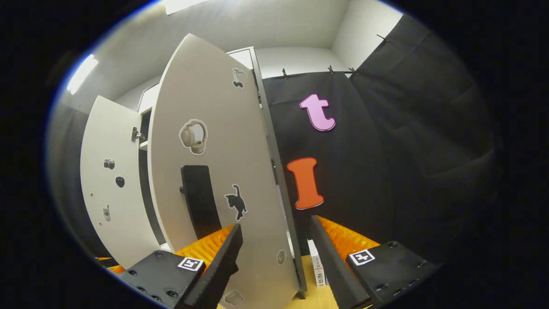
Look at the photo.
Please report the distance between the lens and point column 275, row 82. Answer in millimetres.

Looks like 979 mm.

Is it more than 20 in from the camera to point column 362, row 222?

yes

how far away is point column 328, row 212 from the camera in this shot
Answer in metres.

About 0.761 m.

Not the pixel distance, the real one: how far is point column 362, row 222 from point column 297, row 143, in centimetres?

About 70.7 cm, straight-line.

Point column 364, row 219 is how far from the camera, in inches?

29.2 in, roughly.

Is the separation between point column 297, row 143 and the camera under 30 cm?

no

